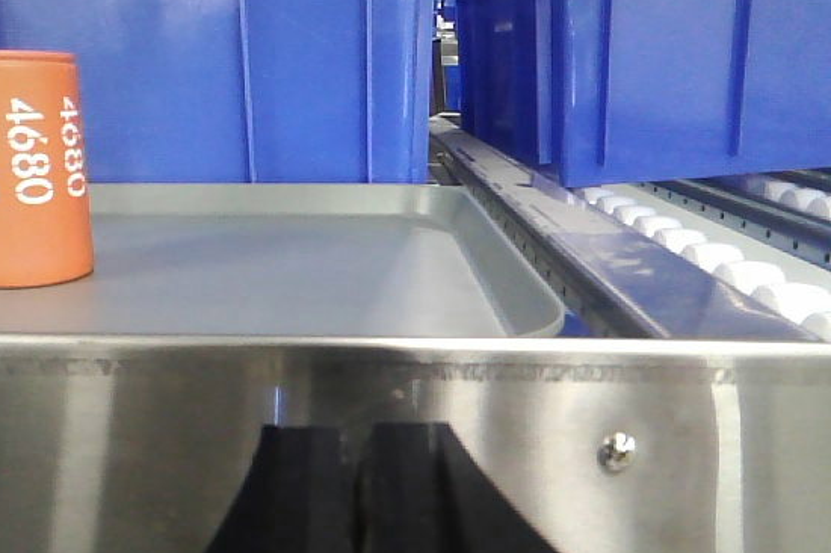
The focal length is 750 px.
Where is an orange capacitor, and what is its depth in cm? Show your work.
Location: (12, 141)
Opposite edges: (3, 50), (28, 286)
Apparent size = √((28 − 3)² + (286 − 50)²) = 237 px
Actual size ≈ 8.4 cm
Distance = focal length × actual size / apparent size = 750 × 8.4 / 237 = 26.6 cm
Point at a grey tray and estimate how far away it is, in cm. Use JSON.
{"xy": [194, 259], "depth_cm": 32.8}
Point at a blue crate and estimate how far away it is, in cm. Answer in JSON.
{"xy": [624, 58], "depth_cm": 53.3}
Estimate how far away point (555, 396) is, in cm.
17.9
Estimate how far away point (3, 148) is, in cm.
26.2
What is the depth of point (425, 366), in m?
0.181
